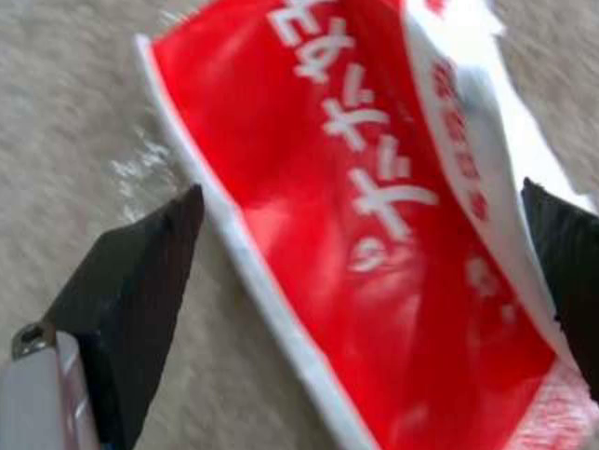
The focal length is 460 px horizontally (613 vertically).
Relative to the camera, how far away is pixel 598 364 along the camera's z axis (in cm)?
9.7

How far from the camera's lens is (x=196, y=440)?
146 millimetres

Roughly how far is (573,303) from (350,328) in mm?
61

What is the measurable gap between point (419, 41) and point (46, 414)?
4.24 inches

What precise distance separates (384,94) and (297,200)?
3.7 cm

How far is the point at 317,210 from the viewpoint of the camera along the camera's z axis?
144 millimetres

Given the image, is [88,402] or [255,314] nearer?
[88,402]

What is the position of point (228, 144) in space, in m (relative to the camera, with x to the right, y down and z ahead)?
(-0.022, -0.019, 0.144)

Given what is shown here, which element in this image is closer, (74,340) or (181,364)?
(74,340)

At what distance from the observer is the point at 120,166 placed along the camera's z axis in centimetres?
15.0

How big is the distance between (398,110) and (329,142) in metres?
0.023

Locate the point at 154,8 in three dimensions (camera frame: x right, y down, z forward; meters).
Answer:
(-0.050, -0.056, 0.158)

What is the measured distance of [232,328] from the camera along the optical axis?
15.1 centimetres

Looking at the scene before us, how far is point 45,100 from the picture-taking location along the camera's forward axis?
0.151 m

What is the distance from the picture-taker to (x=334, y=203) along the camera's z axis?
144 mm

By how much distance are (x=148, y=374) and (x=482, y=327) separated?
0.323 ft

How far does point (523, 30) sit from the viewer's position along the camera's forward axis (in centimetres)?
15.9

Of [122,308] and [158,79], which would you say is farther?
[158,79]

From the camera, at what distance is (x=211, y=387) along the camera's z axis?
5.84 inches

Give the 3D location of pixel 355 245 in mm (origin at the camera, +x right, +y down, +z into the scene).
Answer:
(18, 5, 142)

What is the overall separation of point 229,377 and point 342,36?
89 mm
